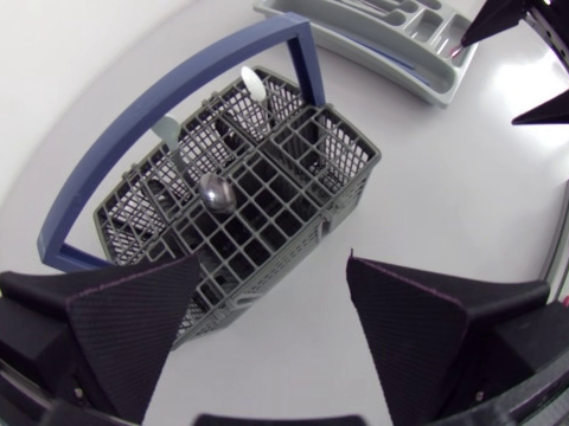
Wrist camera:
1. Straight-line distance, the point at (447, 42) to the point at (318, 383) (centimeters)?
About 56.8 cm
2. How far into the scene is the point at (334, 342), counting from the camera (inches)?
About 10.3 in
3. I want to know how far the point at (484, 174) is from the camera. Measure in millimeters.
About 285 mm
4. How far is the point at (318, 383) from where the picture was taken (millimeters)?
About 250 mm
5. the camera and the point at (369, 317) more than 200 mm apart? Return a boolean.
False
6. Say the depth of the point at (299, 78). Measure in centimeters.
About 17.9 cm
